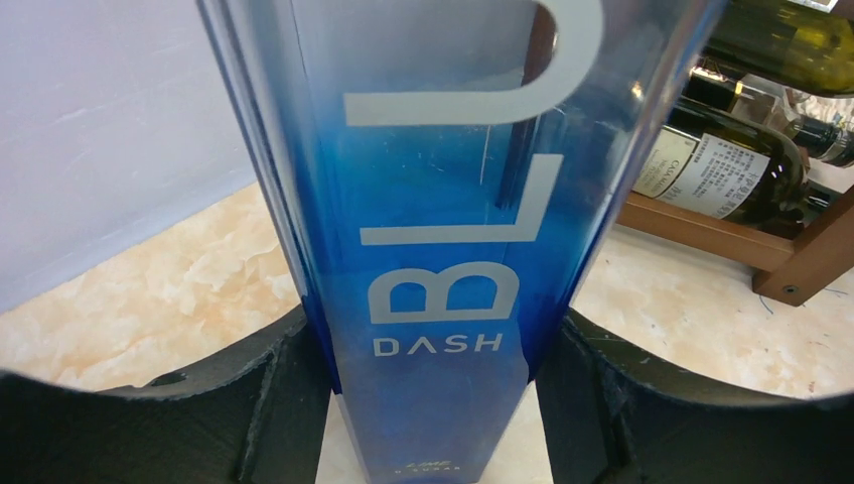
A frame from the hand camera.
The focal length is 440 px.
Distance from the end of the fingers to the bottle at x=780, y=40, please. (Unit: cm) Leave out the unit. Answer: 23.5
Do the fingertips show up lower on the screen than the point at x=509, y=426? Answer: no
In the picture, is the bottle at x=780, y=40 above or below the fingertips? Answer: above
